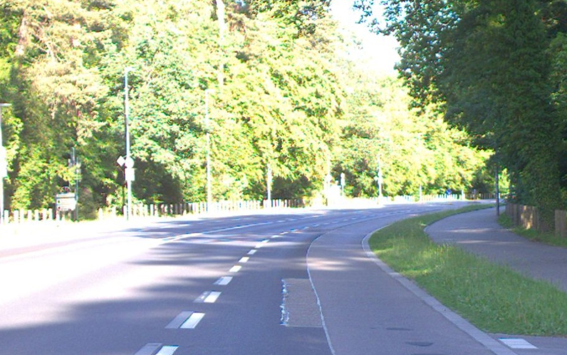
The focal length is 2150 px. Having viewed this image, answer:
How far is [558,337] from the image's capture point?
2267 cm

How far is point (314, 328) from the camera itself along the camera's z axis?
24232 mm

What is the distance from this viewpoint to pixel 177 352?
20394 millimetres

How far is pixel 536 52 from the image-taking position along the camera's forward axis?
59.4 m

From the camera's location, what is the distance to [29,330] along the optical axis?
23647 mm

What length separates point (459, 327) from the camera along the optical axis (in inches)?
980
